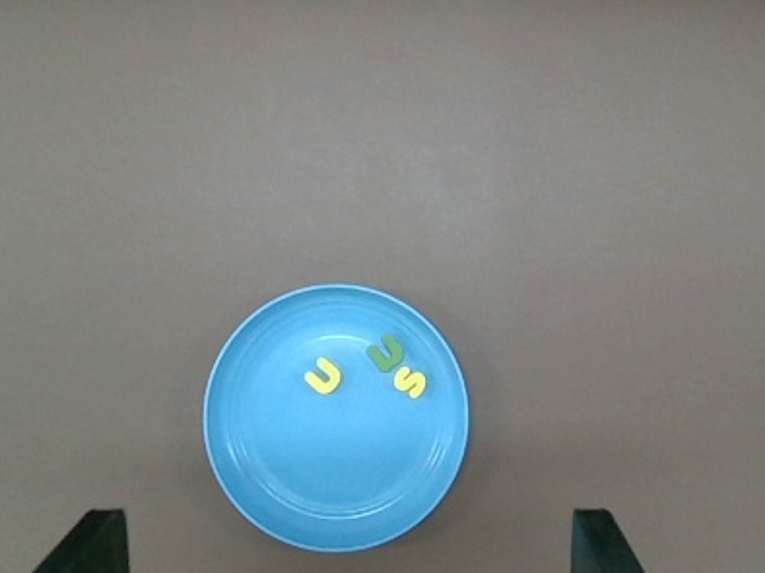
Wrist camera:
State the distance between the gripper fingertips and the blue plate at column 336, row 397. No need to be exact. Distance is 42 cm.
